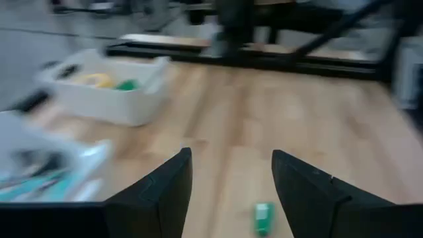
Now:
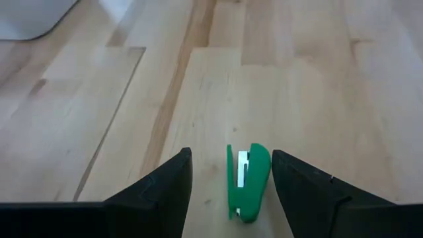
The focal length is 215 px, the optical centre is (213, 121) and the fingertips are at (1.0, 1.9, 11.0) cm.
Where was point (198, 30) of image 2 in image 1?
[235, 134]
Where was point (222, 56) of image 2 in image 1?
[249, 152]
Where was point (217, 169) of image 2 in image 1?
[246, 214]
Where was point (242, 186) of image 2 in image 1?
[263, 218]
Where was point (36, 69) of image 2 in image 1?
[141, 146]
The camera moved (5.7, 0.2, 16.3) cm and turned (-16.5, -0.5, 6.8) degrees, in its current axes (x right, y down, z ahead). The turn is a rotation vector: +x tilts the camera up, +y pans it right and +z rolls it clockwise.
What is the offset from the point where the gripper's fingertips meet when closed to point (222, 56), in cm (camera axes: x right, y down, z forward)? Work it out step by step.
In image 1: (249, 152)
Lens distortion: small
With the camera's turn undone = (249, 152) rotated by (16.5, 0.5, -6.8) degrees = (251, 85)
Parallax in x = 251 - 222 = 29 px
Pixels from centre = 251 - 213 = 38 px
Depth = (focal length * move right - pixels from centre * move ahead) / parallax = (215 * 5.7 - 38 * 16.3) / 29 = (1225.5 - 619.4) / 29 = 606.1 / 29 = 20.9 cm
Right of the camera = (x - centre x) * depth / focal length = (222 - 213) * 20.9 / 215 = 0.9 cm
Down from the camera = (y - centre y) * depth / focal length = (56 - 121) * 20.9 / 215 = -6.3 cm
From the fingertips = (right, down, depth) - fingertips = (0.9, -6.3, 20.9) - (1.0, 1.9, 11.0) = (-0.1, -8.2, 9.9) cm
Would the fingertips close on that exact spot? no
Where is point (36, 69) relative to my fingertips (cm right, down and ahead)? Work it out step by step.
In image 1: (141, 146)
Lens distortion: small
With the camera's turn undone = (141, 146) rotated by (16.5, 0.5, -6.8) degrees = (143, 92)
Parallax in x = 143 - 36 = 107 px
Pixels from centre = 143 - 213 = -70 px
Depth = (focal length * move right - pixels from centre * move ahead) / parallax = (215 * 5.7 - (-70) * 16.3) / 107 = (1225.5 - (-1141)) / 107 = 2366.5 / 107 = 22.1 cm
Right of the camera ≈ -18.5 cm
Down from the camera ≈ -5.4 cm
From the fingertips = (right, down, depth) - fingertips = (-18.5, -5.4, 22.1) - (1.0, 1.9, 11.0) = (-19.5, -7.3, 11.1) cm
Would the fingertips close on that exact spot? no
